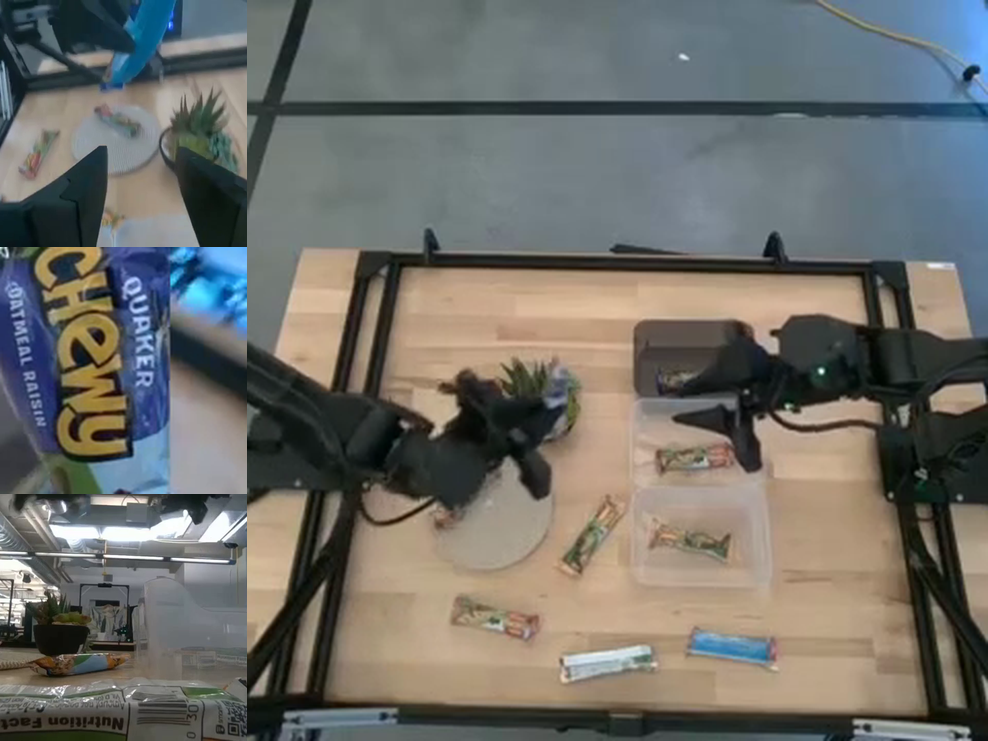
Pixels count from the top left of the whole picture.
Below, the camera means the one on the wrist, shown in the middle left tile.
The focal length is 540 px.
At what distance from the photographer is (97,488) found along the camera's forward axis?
86 mm

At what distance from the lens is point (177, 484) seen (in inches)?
21.48

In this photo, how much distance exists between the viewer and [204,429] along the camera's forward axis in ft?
2.10

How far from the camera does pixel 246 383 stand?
742mm

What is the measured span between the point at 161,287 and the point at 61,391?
0.02 metres

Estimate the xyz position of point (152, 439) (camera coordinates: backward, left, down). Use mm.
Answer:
(-87, -4, 11)

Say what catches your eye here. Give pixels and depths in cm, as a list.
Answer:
- purple granola bar (76, 331): 8.5 cm

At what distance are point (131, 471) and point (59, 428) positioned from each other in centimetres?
1.3

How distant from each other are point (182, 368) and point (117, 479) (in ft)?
2.16

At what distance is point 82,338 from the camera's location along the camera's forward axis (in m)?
0.09

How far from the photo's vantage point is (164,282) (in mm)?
87

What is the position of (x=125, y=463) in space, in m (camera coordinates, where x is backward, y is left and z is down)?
(-0.086, 0.000, 0.015)

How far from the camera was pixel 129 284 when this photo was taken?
0.278 feet

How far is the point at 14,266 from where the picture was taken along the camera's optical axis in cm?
8.5
